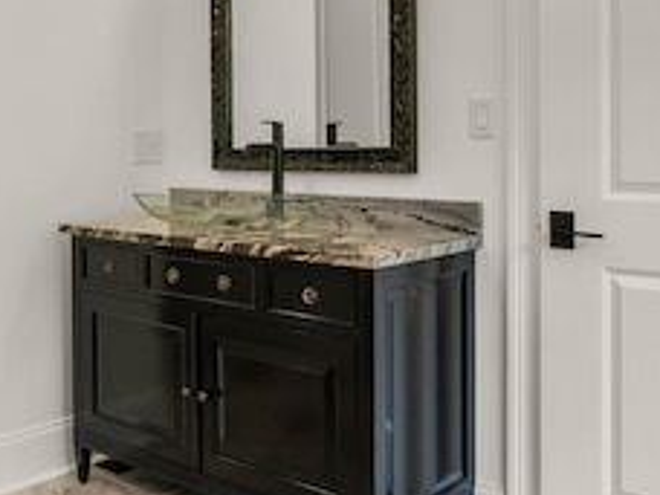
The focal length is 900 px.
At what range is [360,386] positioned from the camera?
221 cm

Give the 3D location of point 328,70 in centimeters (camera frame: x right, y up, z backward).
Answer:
(-1, 55, -276)

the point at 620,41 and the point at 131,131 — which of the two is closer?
the point at 620,41

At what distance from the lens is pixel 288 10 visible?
9.24 ft

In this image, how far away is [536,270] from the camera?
2433 mm

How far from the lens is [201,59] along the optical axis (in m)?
3.10

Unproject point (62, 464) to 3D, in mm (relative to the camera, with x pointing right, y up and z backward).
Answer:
(-908, -726, -3014)

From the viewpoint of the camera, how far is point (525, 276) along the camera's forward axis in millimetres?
2445

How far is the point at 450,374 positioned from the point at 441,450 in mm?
193

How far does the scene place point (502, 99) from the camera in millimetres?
2429

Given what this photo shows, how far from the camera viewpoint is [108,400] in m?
2.81

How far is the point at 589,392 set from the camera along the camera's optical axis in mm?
2372

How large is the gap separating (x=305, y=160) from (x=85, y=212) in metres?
0.80

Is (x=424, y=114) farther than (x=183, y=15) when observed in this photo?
No

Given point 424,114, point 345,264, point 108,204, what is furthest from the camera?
point 108,204

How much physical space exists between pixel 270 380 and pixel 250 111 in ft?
3.22

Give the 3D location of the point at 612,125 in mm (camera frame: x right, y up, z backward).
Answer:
(669, 302, -2273)

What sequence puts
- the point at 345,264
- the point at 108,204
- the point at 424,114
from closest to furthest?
the point at 345,264, the point at 424,114, the point at 108,204

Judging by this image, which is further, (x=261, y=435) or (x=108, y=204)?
(x=108, y=204)

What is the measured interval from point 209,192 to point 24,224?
646 millimetres

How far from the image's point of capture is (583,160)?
2.31 meters

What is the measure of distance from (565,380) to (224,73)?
4.74 ft

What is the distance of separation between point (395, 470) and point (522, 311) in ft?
1.76
